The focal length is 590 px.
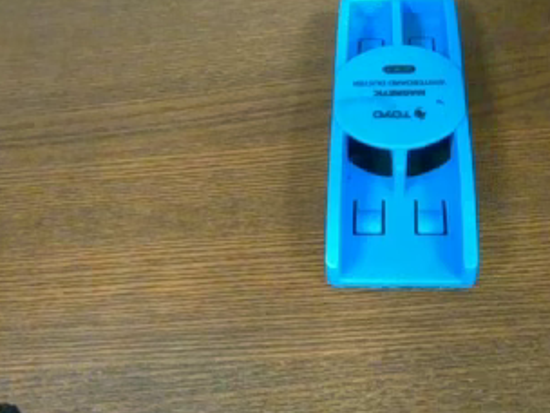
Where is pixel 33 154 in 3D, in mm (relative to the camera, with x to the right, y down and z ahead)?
(-108, -23, 275)

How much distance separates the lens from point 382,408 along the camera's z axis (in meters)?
0.187

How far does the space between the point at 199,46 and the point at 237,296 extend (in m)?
0.140

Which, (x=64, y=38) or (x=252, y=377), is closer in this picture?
(x=252, y=377)

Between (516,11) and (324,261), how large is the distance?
162mm

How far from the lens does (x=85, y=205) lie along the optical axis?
25.4 centimetres

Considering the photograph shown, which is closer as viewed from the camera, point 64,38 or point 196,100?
point 196,100

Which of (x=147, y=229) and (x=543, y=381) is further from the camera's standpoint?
(x=147, y=229)

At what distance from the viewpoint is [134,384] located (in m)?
0.206

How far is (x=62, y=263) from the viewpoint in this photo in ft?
0.785

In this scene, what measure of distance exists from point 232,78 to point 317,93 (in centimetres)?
4.2

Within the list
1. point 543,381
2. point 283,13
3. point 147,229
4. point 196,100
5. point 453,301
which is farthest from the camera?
point 283,13

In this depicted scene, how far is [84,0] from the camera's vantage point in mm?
334

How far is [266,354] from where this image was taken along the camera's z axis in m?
0.204

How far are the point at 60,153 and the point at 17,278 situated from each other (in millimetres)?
62

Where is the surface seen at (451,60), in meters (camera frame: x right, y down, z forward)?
(0.073, -0.060, 0.237)

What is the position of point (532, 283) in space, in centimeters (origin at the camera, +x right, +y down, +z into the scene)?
(9.2, 2.7, 20.1)

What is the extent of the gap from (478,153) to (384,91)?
0.048 m

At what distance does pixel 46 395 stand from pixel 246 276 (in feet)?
0.265

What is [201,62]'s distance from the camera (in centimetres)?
29.1

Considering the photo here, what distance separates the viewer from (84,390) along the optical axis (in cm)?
20.8

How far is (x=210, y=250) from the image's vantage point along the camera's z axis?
0.758 feet

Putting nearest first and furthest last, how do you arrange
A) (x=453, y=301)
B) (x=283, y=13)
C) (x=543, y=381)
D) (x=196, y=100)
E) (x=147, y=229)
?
(x=543, y=381) < (x=453, y=301) < (x=147, y=229) < (x=196, y=100) < (x=283, y=13)
